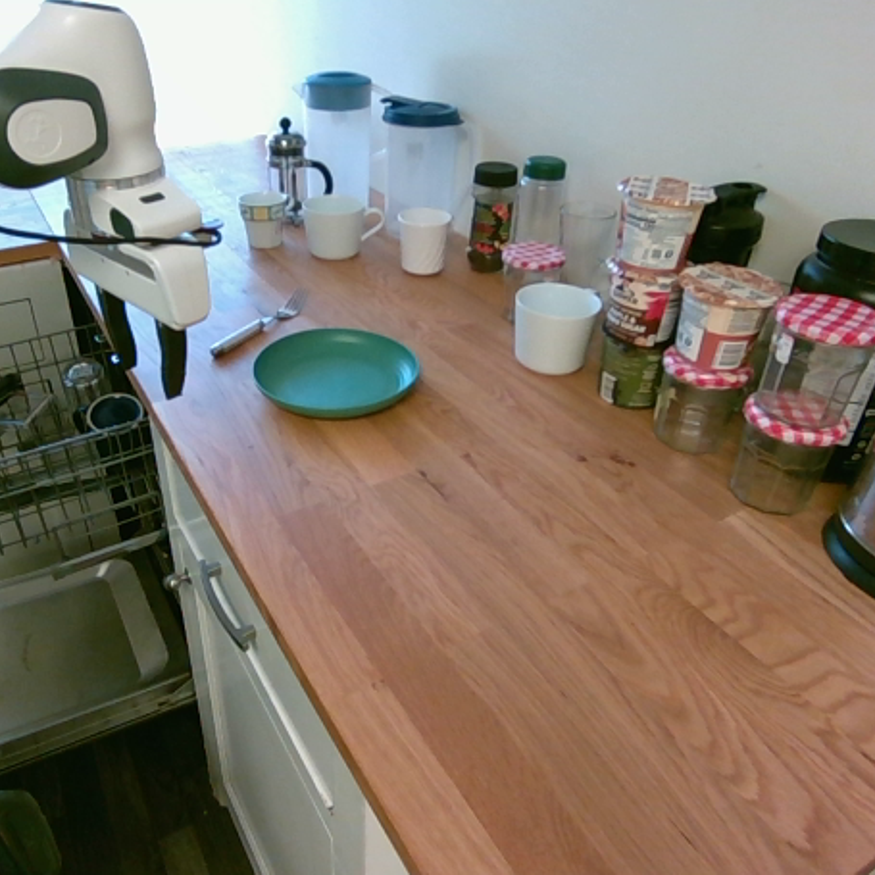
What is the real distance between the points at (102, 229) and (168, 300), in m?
0.084
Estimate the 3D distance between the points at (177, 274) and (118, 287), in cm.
10.5
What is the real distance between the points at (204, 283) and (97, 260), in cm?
13.8
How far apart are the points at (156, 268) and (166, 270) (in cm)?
0.8
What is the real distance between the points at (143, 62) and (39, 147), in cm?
12.3
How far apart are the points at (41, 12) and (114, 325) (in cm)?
29.6
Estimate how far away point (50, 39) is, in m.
0.557
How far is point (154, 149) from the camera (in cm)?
64.7
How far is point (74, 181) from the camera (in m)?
0.634
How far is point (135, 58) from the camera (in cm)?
59.9
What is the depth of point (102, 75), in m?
0.583
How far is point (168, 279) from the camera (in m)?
0.632
